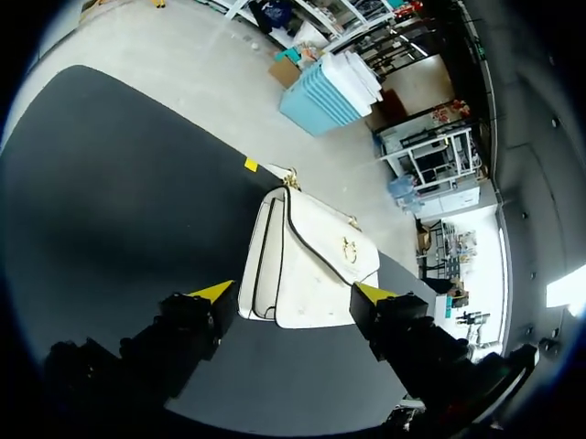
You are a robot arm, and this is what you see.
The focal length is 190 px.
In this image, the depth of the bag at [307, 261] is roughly 0.17 metres.
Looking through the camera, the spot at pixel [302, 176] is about 1.57 metres away.
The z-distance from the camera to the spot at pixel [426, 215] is 4.60 metres.
